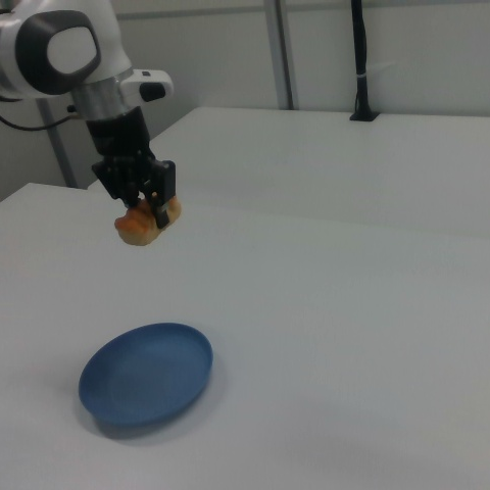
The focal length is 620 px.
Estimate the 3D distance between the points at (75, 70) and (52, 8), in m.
0.072
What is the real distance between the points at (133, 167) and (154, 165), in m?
0.032
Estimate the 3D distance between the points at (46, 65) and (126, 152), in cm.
17.3
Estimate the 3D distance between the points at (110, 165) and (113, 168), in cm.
1.6
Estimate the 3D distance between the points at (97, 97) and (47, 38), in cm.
11.7
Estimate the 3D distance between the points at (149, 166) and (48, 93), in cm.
18.0
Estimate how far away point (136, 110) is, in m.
0.836
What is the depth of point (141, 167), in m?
0.850
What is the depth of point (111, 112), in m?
0.791
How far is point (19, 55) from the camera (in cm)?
66.5
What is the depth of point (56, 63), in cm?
68.4
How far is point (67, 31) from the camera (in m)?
0.690
